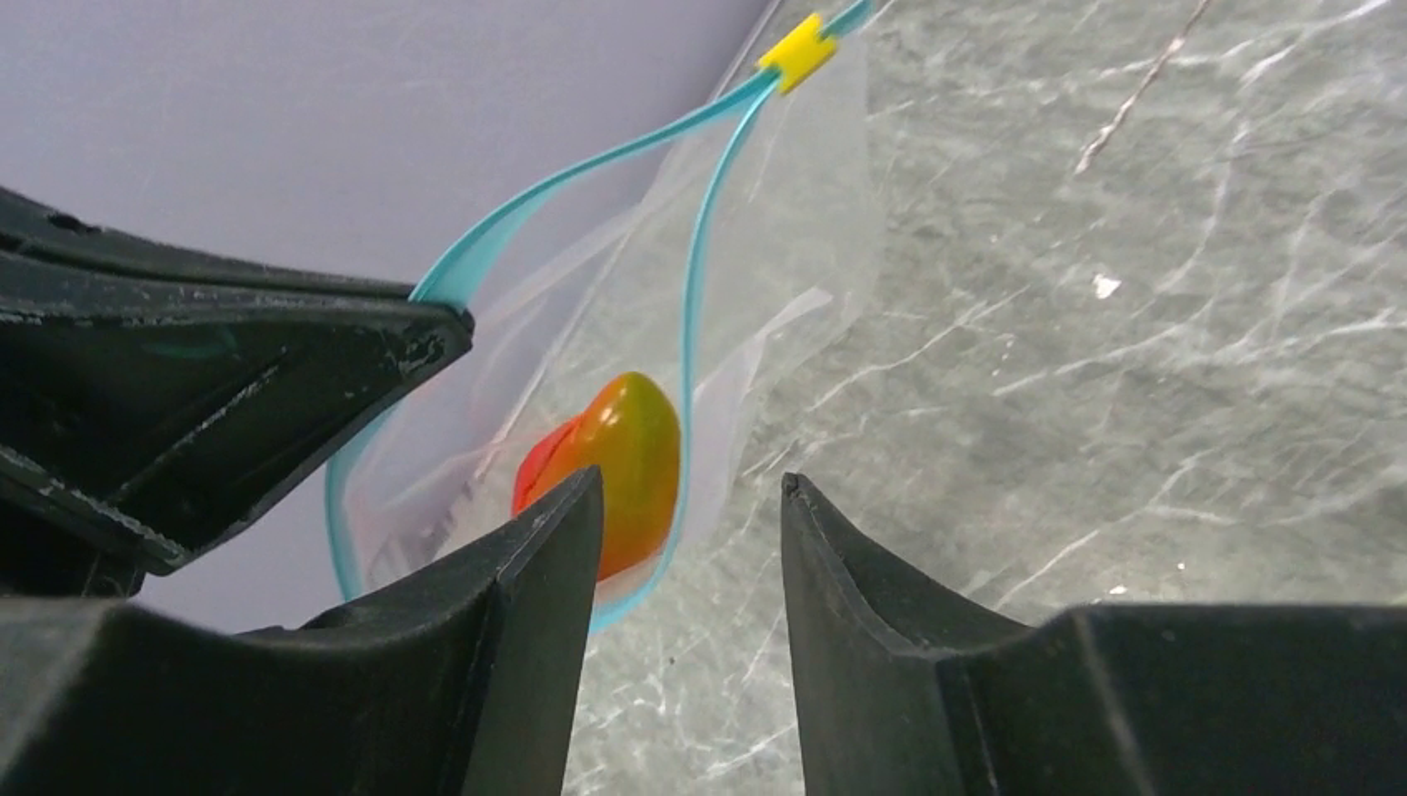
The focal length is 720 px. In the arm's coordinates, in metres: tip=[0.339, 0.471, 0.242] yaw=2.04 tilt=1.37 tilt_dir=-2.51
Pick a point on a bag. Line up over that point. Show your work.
Bag: pixel (652, 314)
Spot straight below the gripper: (1030, 616)
Offset right in the image: about -0.221 m
Offset up in the image: about 0.229 m
Image right, in the arm's axes = (cos(yaw), sin(yaw)) = (cos(2.04), sin(2.04)) = (-0.452, 0.892)
Image up, in the arm's axes = (-sin(yaw), cos(yaw)) = (-0.892, -0.452)
Move = offset right * image right + offset up * image up = -0.221 * (-0.452, 0.892) + 0.229 * (-0.892, -0.452) = (-0.104, -0.301) m
New position = tip + move = (0.339, 0.471) + (-0.104, -0.301) = (0.235, 0.170) m
Distance to move = sqrt((-0.104)^2 + (-0.301)^2) = 0.318 m
Lined up before the move (within 0.02 m)? 0.318 >= 0.02, so no
